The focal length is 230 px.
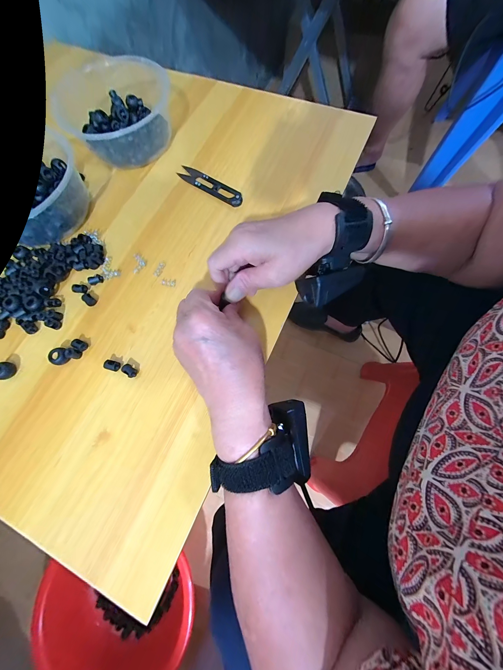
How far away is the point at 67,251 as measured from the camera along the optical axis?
0.27 m

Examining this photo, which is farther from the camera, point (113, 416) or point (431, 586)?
point (113, 416)

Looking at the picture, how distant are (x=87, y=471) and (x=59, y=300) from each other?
17.8 centimetres

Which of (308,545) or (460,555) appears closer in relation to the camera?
(460,555)

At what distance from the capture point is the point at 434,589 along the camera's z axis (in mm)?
112

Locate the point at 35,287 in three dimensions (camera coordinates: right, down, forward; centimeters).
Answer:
(-23.4, -5.2, 25.3)

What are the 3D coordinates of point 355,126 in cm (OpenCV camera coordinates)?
(14.3, -28.5, 31.9)

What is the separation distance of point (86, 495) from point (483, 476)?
294 millimetres

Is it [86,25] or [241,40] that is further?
[241,40]

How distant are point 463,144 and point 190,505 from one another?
100.8 cm

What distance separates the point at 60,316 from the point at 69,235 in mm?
104

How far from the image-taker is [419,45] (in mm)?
475

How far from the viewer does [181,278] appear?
0.857 ft

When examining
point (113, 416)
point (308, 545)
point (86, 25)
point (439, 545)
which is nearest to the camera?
point (439, 545)

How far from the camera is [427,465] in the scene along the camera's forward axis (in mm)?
160

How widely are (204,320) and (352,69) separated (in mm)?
1117

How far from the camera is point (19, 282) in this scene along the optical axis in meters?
0.26

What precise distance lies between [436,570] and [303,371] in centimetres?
60.6

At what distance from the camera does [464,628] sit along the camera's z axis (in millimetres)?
98

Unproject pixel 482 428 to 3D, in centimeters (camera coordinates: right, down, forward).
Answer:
(15.3, 6.2, 15.5)

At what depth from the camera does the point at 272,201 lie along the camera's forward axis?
280 mm

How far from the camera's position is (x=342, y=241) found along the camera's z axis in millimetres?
194

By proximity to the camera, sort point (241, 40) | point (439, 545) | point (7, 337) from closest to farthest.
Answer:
point (439, 545), point (7, 337), point (241, 40)
